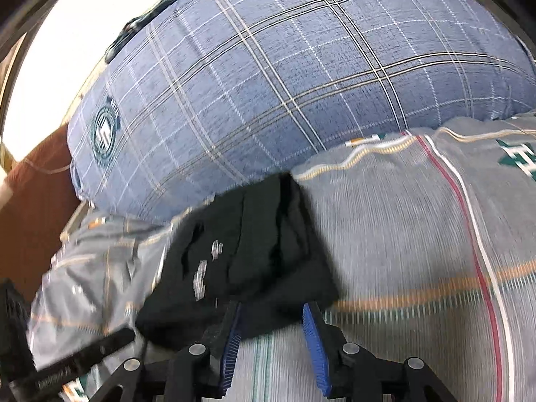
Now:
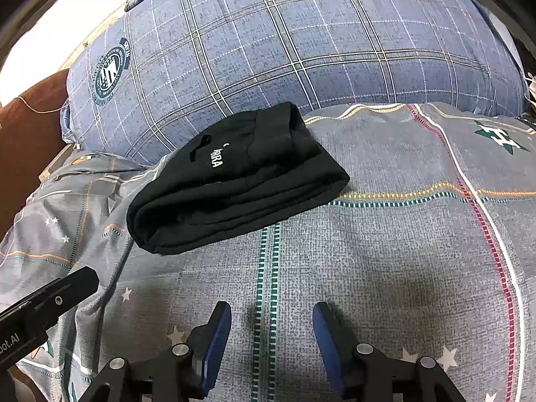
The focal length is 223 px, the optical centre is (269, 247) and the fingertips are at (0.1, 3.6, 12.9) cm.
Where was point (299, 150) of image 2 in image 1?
[284, 264]
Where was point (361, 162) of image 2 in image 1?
[363, 249]
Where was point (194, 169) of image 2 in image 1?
[181, 293]
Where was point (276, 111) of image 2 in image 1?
[263, 192]
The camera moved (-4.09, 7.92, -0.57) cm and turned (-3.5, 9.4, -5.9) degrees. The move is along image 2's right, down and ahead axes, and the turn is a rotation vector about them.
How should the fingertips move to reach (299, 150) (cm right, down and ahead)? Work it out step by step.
In image 1: (284, 264)
Lens distortion: small
Without the rotation = (284, 264) rotated by (3.5, -9.4, 5.9) degrees = (246, 250)
Shift in y = 250 − 150 = 100 px
Pixels from centre = 250 − 247 = 3 px
Depth = (focal length × move down − pixels from centre × move ahead) ÷ shift = (223 × 7.92 − 3 × (-0.57)) ÷ 100 = (1766.16 − (-1.71)) ÷ 100 = 1767.87 ÷ 100 = 17.7 cm
Right of the camera ≈ 2.6 cm
Down from the camera ≈ -8.2 cm
Offset = (right, down, depth) − fingertips = (2.6, -8.2, 17.7) − (0.1, 3.6, 12.9) = (2.5, -11.8, 4.8) cm
Would closing now pinch that exact spot? no
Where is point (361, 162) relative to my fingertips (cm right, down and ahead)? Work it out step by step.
In image 1: (363, 249)
Lens distortion: too large to triangulate
Depth ≈ 19.3 cm
Right of the camera ≈ 9.0 cm
Down from the camera ≈ -8.2 cm
Offset = (right, down, depth) − fingertips = (9.0, -8.2, 19.3) − (0.1, 3.6, 12.9) = (8.9, -11.8, 6.4) cm
Would closing now pinch that exact spot? no
